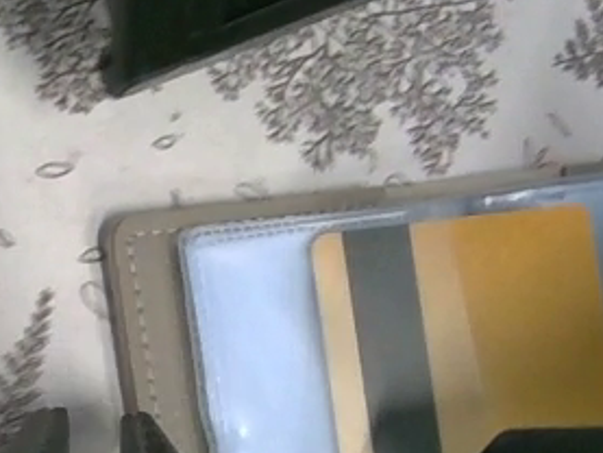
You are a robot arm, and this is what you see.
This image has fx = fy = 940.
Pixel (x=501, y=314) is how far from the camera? 182mm
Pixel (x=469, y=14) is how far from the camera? 209mm
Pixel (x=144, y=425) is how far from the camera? 134mm
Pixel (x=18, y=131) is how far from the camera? 149mm
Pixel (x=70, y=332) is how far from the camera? 149mm
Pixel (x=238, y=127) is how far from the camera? 173mm
